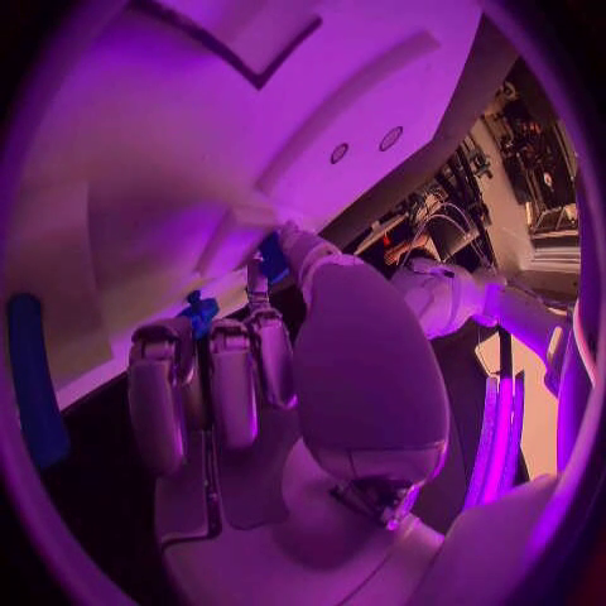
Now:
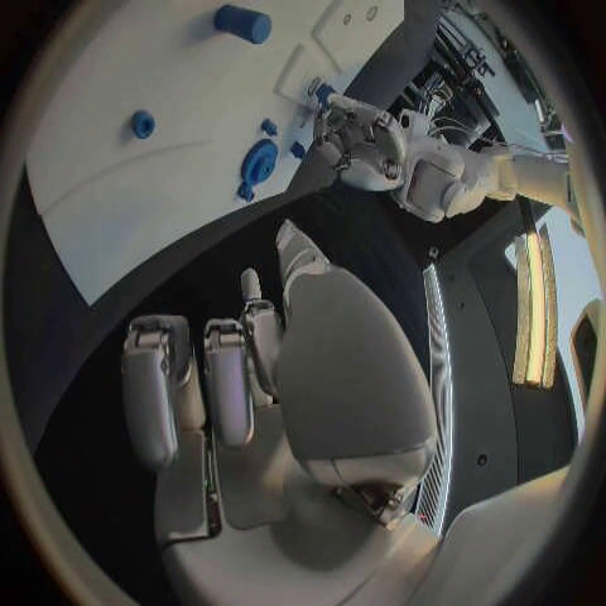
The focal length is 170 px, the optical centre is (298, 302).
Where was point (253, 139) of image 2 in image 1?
[178, 310]
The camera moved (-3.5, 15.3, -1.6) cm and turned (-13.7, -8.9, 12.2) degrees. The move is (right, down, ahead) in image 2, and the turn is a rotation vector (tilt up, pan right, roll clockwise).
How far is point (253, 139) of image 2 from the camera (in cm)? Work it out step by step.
Match in image 1: (178, 310)
Lens distortion: too large to triangulate
Depth by eye ≈ 16.8 cm
